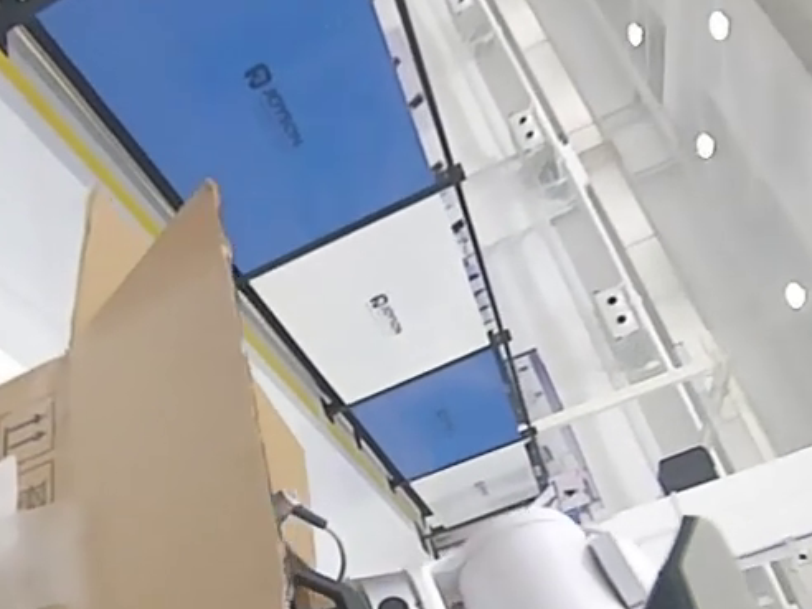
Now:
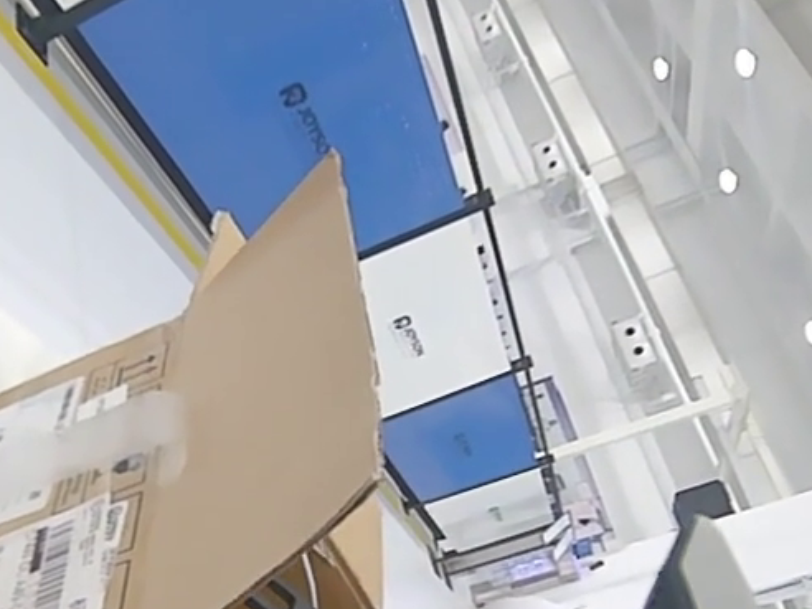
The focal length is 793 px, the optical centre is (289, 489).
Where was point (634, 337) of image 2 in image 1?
[616, 306]
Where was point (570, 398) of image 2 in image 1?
[554, 369]
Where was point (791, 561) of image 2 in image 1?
[776, 524]
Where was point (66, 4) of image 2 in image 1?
out of view
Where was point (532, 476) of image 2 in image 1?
[515, 449]
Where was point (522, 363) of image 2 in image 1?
[501, 337]
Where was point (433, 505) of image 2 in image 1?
[418, 482]
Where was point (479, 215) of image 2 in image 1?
[451, 190]
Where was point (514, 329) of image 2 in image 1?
[492, 303]
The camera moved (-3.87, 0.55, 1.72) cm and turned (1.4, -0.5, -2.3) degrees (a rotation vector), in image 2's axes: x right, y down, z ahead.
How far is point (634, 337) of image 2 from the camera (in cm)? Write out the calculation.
In image 1: (616, 306)
Lens distortion: small
Corrected for the turn = (616, 306) rotated by (-1.4, 0.5, 2.3) degrees = (629, 339)
Shift in x = 629 - 634 = -5 px, too small to triangulate
Estimated depth: about 628.3 cm
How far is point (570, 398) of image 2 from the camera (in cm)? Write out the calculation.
In image 1: (554, 369)
Lens distortion: small
Corrected for the turn = (554, 369) rotated by (-1.4, 0.5, 2.3) degrees = (565, 399)
Shift in x = 565 - 570 = -5 px, too small to triangulate
Estimated depth: about 625.9 cm
